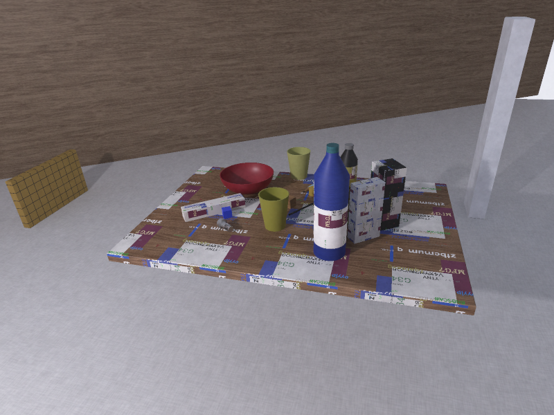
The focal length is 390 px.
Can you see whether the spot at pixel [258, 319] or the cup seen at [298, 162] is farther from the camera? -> The farther one is the spot at pixel [258, 319].
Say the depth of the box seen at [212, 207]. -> 126 cm or so.
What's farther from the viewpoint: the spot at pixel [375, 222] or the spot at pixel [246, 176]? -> The more distant is the spot at pixel [246, 176].
